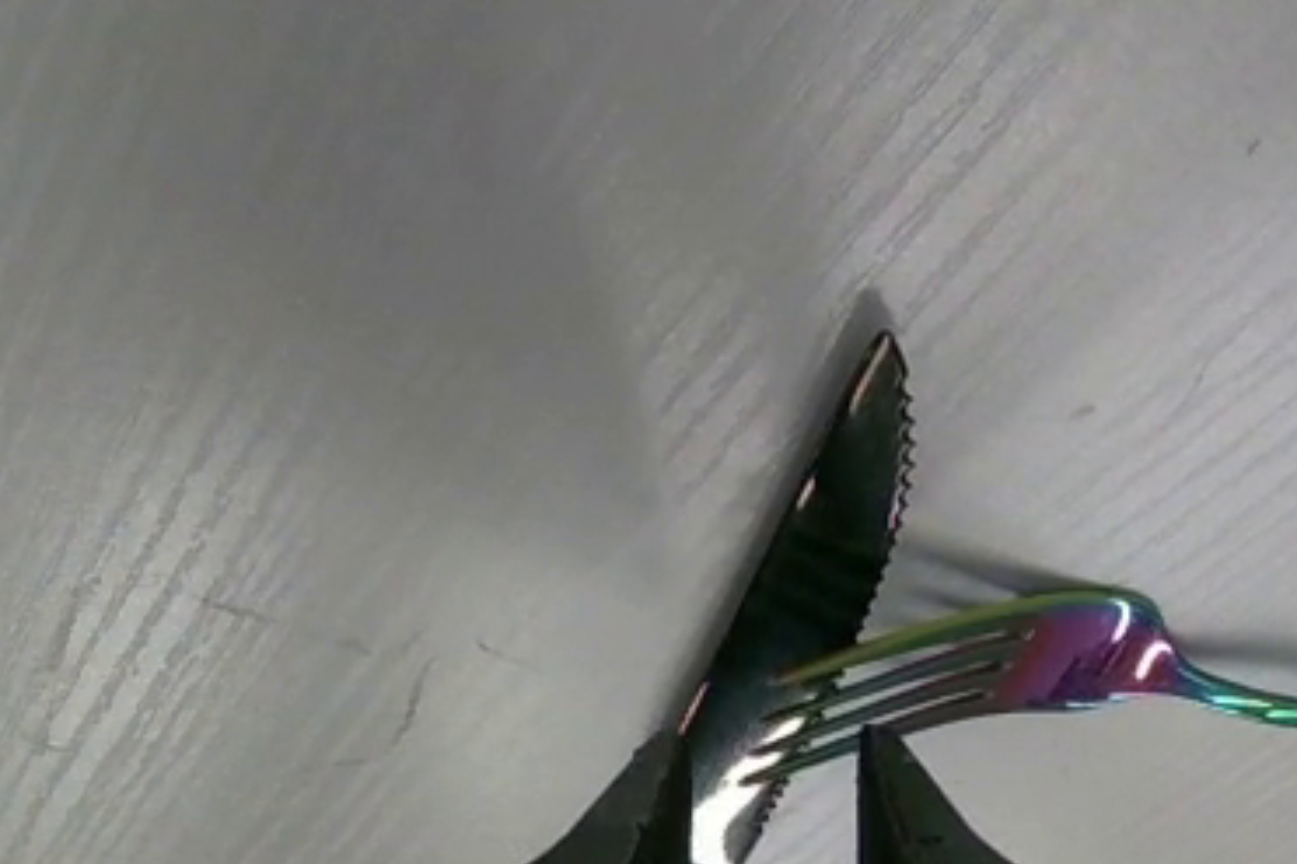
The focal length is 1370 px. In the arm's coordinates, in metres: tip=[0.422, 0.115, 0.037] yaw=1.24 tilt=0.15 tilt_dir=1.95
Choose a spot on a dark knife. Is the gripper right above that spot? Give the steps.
Dark knife: pixel (816, 585)
Spot straight below the gripper: (749, 609)
Offset right in the image ≈ 0.008 m
Offset up in the image ≈ 0.004 m
Image right, in the arm's axes = (cos(yaw), sin(yaw)) = (cos(1.24), sin(1.24)) = (0.325, 0.946)
Image up, in the arm's axes = (-sin(yaw), cos(yaw)) = (-0.946, 0.325)
Move = offset right × image right + offset up × image up = 0.008 × (0.325, 0.946) + 0.004 × (-0.946, 0.325) = (-0.001, 0.009) m
Goal = tip + move = (0.422, 0.115) + (-0.001, 0.009) = (0.421, 0.124) m
Length of the move = √((-0.001)² + 0.009²) = 0.009 m
Lined up (within 0.02 m)? 0.009 < 0.02, so yes
